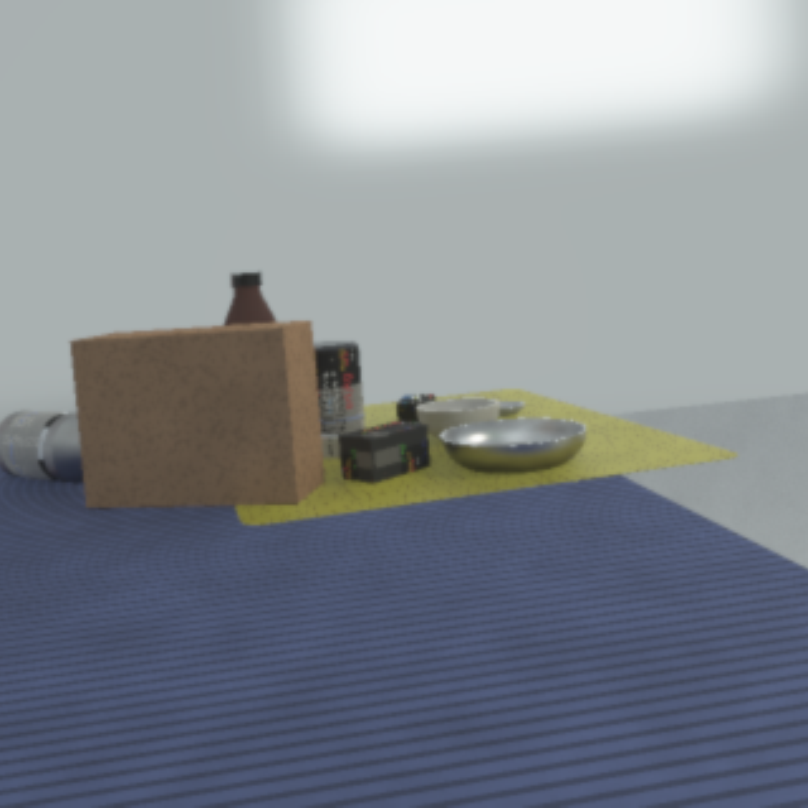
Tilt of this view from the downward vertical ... 81 degrees
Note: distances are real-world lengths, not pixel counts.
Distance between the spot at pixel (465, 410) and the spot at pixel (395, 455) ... 13.8 centimeters
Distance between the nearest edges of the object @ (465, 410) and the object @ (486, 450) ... 2.8 centimeters
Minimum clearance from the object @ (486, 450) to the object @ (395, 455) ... 1.2 centimeters
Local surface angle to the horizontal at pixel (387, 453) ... 90 degrees
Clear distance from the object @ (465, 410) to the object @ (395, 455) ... 7.3 centimeters
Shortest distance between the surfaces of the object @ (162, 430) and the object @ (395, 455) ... 1.7 centimeters
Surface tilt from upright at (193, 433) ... 0 degrees
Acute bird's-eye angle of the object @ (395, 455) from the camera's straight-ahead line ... 45 degrees
